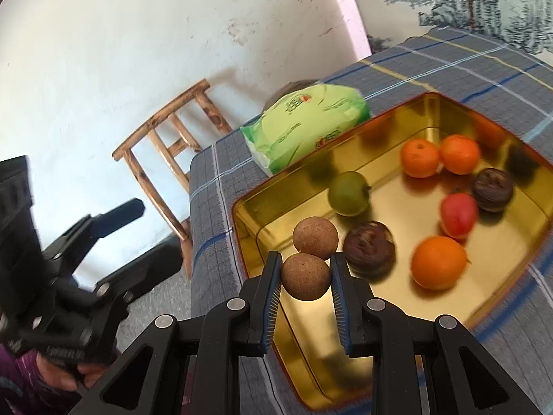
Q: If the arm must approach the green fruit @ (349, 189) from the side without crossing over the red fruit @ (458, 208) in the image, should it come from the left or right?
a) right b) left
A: b)
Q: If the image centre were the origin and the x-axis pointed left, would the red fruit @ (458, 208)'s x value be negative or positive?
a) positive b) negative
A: b)
